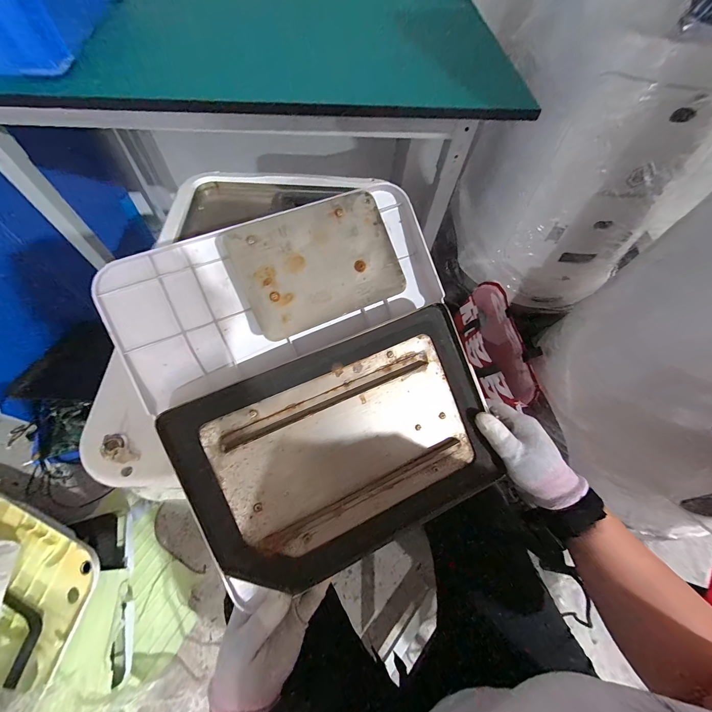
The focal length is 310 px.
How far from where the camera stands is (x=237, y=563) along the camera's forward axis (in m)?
0.287

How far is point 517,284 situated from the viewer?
972mm

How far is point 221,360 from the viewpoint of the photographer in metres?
0.313

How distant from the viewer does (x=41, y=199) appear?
25.33 inches

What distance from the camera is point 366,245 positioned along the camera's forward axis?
0.313 meters

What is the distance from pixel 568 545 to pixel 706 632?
0.350 ft

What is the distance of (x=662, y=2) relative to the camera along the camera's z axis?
519 mm

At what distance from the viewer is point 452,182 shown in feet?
2.185

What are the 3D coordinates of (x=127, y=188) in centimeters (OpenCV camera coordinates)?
(-84.2, -62.0, 114.9)

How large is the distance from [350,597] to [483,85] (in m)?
1.145

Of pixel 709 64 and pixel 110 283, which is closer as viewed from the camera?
pixel 110 283

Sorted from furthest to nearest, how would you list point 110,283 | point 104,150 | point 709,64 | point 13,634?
point 104,150 → point 13,634 → point 709,64 → point 110,283

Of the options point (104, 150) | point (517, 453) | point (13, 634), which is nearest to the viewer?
point (517, 453)

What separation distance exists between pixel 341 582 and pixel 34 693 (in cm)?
63.3

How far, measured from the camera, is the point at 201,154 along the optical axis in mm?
1114

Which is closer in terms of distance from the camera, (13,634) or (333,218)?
(333,218)

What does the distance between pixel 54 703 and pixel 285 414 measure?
88.9 centimetres

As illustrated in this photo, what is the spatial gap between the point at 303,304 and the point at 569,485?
12.77 inches

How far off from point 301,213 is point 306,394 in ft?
0.578

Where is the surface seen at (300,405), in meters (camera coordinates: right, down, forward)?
(-0.056, 0.049, 0.310)

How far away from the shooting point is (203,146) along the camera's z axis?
1.100 metres

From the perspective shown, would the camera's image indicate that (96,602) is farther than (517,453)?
Yes

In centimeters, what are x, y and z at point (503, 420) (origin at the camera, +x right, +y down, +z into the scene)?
(16.9, 7.3, 35.6)
